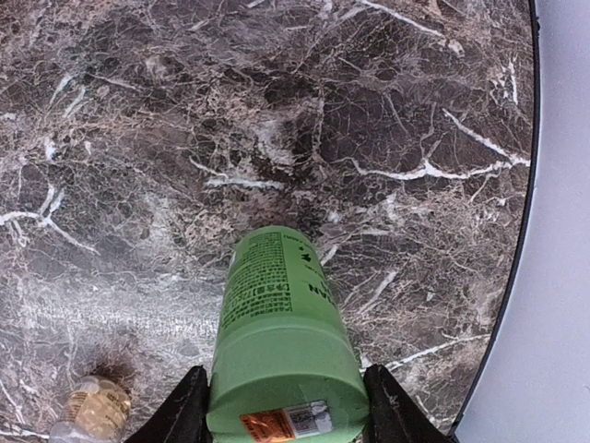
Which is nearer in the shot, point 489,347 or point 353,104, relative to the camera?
point 353,104

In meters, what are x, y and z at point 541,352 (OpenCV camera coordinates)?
(0.288, 0.146, 0.254)

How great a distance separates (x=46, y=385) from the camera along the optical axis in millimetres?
196

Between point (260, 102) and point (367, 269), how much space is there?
13.5 cm

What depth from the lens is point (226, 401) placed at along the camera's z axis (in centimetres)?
7.2

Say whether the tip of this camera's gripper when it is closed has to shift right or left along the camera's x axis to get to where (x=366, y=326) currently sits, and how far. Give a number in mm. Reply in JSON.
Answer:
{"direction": "right", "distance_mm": 62}

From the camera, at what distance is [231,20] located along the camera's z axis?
0.169 meters

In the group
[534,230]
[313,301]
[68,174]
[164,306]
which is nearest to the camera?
[313,301]

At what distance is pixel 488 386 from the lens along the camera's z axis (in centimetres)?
32.0

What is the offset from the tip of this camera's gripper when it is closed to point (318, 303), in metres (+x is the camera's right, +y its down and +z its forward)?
(0.011, -0.024, 0.012)

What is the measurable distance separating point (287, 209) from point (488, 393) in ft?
1.231

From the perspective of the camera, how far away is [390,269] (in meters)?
0.224

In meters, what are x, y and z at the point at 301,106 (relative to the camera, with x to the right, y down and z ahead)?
(0.010, -0.072, 0.189)

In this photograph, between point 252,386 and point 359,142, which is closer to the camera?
point 252,386

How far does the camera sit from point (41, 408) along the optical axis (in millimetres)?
200

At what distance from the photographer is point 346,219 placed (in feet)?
0.686

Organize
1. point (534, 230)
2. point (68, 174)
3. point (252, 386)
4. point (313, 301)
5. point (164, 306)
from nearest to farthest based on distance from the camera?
1. point (252, 386)
2. point (313, 301)
3. point (68, 174)
4. point (164, 306)
5. point (534, 230)

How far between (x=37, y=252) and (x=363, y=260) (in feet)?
0.773

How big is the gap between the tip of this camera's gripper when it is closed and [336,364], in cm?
2.5

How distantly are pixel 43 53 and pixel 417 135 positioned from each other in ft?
0.879

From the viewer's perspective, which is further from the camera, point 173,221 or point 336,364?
point 173,221

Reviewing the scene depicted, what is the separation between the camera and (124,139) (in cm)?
17.4

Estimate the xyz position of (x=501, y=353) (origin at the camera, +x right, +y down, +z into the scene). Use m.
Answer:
(0.271, 0.166, 0.312)

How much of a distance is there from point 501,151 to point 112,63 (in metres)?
0.302

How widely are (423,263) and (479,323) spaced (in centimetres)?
10.9

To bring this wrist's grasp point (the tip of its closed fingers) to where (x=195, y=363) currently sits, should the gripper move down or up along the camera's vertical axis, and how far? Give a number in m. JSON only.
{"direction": "down", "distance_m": 0.053}

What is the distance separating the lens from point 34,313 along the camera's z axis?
18.3cm
